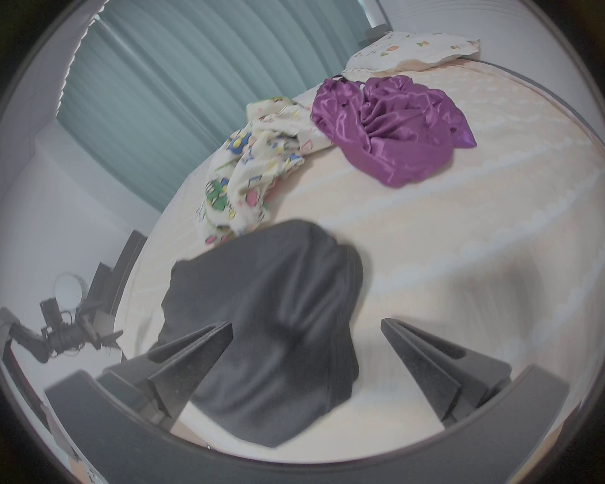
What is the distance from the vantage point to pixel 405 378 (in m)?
0.07

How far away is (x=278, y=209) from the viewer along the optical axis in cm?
22.5

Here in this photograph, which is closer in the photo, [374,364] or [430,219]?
[374,364]

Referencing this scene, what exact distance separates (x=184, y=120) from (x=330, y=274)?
1904mm

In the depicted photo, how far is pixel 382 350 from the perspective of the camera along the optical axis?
9.0 cm

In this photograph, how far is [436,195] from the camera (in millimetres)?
121

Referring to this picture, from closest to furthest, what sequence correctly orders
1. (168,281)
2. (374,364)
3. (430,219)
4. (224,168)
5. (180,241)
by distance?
1. (374,364)
2. (430,219)
3. (224,168)
4. (168,281)
5. (180,241)

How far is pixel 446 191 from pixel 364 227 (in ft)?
0.29

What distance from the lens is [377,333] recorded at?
3.82 inches

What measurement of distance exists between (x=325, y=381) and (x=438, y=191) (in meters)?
0.18

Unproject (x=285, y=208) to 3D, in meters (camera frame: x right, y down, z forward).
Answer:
(-0.022, -0.046, 0.218)

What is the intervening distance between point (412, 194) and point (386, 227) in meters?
0.04

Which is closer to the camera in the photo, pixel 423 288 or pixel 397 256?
pixel 423 288

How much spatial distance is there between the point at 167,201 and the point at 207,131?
1.32 metres

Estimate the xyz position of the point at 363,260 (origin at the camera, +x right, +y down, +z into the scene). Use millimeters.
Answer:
(51, 15, 130)

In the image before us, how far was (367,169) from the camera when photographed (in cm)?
16.5

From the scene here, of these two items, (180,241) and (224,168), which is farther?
(180,241)

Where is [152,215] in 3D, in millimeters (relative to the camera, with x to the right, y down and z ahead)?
(-2249, -412, 1906)

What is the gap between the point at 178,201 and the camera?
77.5 centimetres

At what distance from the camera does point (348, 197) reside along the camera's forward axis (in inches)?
6.77

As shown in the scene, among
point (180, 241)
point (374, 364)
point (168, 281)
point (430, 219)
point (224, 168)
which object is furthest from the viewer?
point (180, 241)

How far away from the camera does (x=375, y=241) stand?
0.13 metres

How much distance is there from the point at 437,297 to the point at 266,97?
5.293 feet
